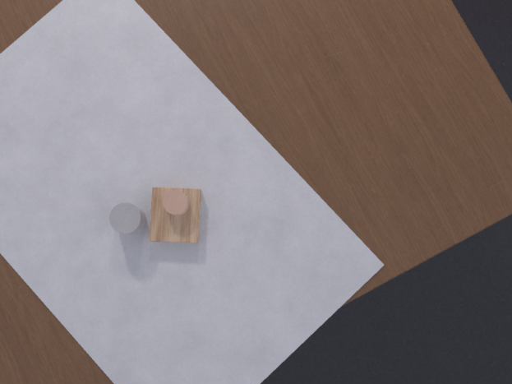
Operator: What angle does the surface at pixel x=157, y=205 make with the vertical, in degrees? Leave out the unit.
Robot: 90
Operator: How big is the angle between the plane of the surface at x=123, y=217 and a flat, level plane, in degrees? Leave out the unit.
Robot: 0
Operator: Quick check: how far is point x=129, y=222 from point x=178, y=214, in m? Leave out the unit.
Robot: 0.074
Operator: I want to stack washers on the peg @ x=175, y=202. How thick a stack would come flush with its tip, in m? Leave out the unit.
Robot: 0.021
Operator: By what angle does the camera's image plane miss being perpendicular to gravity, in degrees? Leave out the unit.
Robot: 7
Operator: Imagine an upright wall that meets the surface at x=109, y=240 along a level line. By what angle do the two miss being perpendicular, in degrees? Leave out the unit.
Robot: 0
